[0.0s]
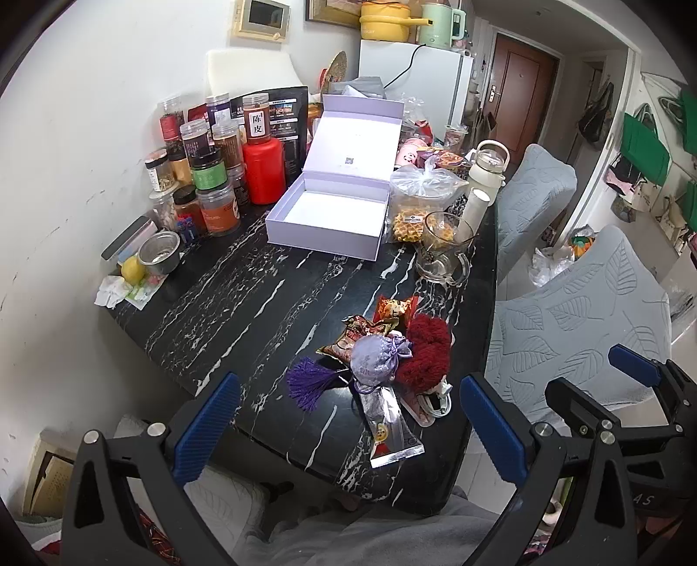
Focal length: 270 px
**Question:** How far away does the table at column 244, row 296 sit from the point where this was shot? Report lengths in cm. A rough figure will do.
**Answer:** About 44 centimeters from the camera.

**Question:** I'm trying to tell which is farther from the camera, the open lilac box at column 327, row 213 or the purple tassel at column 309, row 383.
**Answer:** I'd go with the open lilac box.

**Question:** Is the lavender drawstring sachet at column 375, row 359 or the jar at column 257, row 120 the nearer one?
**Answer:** The lavender drawstring sachet sits closer.

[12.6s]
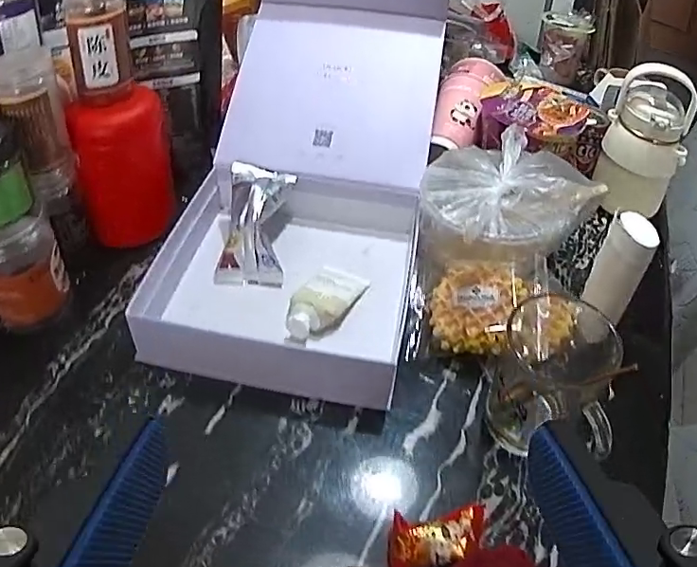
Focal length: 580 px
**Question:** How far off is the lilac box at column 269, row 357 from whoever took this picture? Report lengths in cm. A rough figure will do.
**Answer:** 44 centimeters from the camera.

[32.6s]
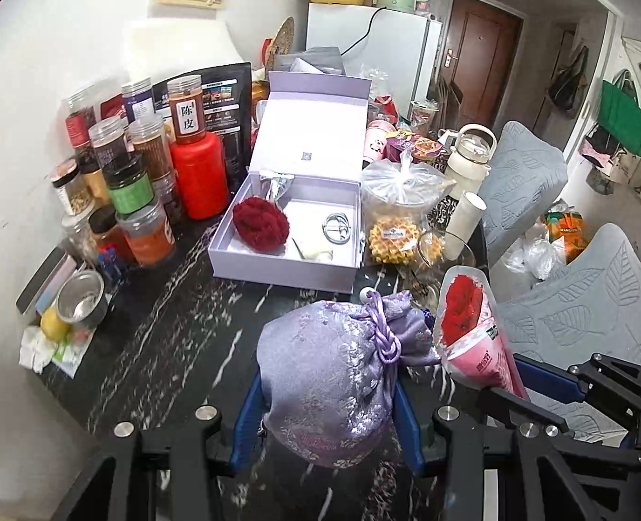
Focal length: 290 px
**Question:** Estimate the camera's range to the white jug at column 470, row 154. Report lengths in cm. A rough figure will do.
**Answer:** The depth is 55 centimeters.

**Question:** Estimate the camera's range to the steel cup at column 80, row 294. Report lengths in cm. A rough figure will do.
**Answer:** 35 centimeters, roughly.

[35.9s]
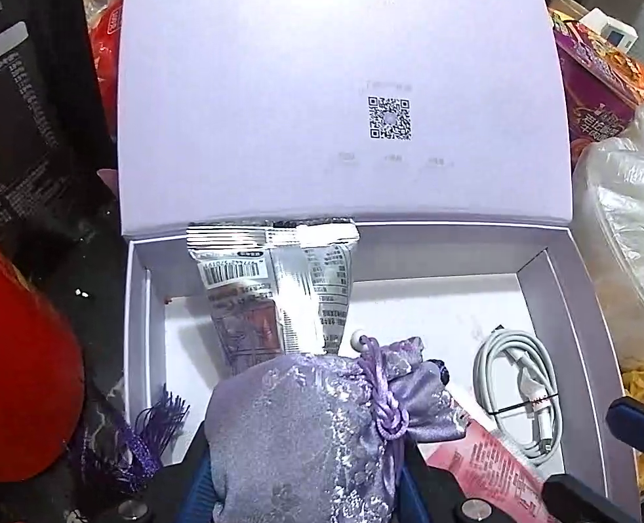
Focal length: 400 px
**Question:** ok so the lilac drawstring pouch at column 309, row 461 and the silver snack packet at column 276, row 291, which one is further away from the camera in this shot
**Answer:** The silver snack packet is farther.

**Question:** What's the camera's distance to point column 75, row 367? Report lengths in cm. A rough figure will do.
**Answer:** Maybe 16 centimeters.

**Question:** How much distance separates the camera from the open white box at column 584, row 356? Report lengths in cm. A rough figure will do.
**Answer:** About 18 centimeters.

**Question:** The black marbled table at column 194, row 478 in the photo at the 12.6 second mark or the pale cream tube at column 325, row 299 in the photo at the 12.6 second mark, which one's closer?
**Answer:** The black marbled table is closest.

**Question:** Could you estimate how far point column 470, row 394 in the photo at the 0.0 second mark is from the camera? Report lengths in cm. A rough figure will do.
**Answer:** It's roughly 10 centimeters from the lens.

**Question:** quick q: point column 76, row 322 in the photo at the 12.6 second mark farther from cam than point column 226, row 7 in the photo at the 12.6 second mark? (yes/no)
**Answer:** No.

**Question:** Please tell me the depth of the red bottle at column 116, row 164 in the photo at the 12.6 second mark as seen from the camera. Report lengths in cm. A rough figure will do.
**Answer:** Approximately 51 centimeters.

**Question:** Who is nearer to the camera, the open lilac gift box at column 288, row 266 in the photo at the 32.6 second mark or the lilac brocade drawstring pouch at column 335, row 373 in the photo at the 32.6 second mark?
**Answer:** The nearer one is the lilac brocade drawstring pouch.

